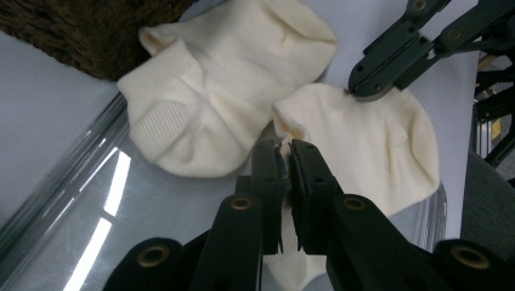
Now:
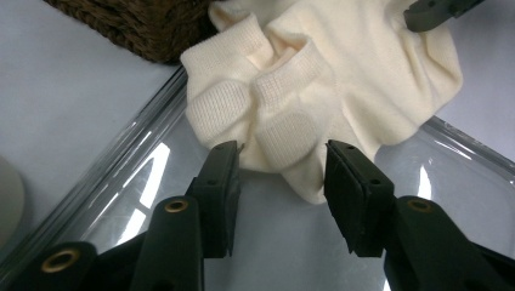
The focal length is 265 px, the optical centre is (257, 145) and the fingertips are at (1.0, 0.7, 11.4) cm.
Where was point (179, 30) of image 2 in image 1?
[123, 51]
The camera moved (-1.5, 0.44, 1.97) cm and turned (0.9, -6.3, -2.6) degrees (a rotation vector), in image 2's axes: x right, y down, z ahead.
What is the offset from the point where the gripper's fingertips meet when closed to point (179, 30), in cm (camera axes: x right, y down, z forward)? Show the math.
In image 1: (123, 51)
Lens distortion: small
Corrected for the turn = (123, 51) rotated by (-0.9, 6.3, 2.6) degrees = (162, 55)
Disparity in y = 55 - 30 = 25 px
Pixels from centre = 55 - 145 = -90 px
Depth = (focal length * move down - pixels from centre * move ahead) / disparity = (265 * 0.44 - (-90) * 1.97) / 25 = (116.6 - (-177.3)) / 25 = 293.9 / 25 = 11.8 cm
Right of the camera = (x - centre x) * depth / focal length = (179 - 257) * 11.8 / 265 = -3.5 cm
Down from the camera = (y - centre y) * depth / focal length = (30 - 145) * 11.8 / 265 = -5.1 cm
From the fingertips = (right, down, depth) - fingertips = (-3.5, -5.1, 11.8) - (1.0, 0.7, 11.4) = (-4.5, -5.8, 0.4) cm
Is that point where the fingertips would close? no
